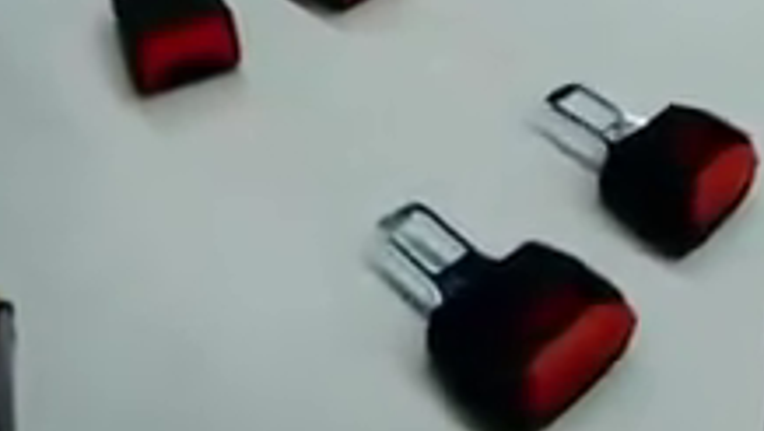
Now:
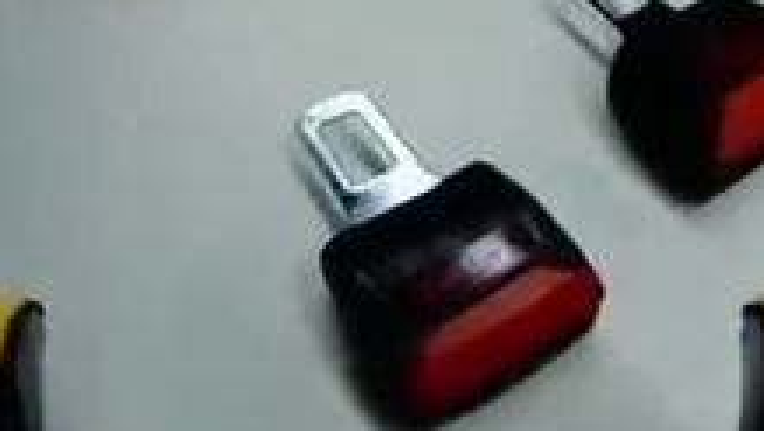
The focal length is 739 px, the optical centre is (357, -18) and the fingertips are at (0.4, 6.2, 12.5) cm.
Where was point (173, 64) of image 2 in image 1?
[234, 185]
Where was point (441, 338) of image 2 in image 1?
[537, 364]
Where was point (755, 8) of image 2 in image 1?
[701, 115]
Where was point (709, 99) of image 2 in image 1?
[684, 180]
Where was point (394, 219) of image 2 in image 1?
[482, 283]
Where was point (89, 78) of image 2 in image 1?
[163, 200]
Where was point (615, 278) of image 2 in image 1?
[641, 312]
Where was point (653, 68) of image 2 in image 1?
[638, 164]
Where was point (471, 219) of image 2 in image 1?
[541, 277]
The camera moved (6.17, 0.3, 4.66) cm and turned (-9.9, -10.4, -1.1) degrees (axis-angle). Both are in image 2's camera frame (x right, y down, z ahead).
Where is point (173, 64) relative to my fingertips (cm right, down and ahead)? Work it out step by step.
In image 1: (234, 185)
Lens distortion: small
With the camera's turn undone = (234, 185) rotated by (9.9, 10.4, 1.1) degrees = (369, 50)
Shift in x = 369 − 173 = 196 px
Pixels from centre = 369 − 357 = 12 px
Depth = (focal length × move right − pixels from centre × move ahead) / shift = (739 × 6.17 − 12 × 4.66) / 196 = (4559.63 − 55.92) / 196 = 4503.71 / 196 = 23.0 cm
Right of the camera ≈ -5.9 cm
Down from the camera ≈ 2.6 cm
Offset = (right, down, depth) − fingertips = (-5.9, 2.6, 23.0) − (0.4, 6.2, 12.5) = (-6.3, -3.6, 10.5) cm
Between the fingers? no
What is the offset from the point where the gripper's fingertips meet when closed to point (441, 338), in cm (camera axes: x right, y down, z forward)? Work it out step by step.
In image 1: (537, 364)
Lens distortion: too large to triangulate
Depth ≈ 12.5 cm
Right of the camera ≈ 1.6 cm
Down from the camera ≈ 6.6 cm
Offset = (right, down, depth) − fingertips = (1.6, 6.6, 12.5) − (0.4, 6.2, 12.5) = (1.2, 0.4, 0.0) cm
Between the fingers? yes
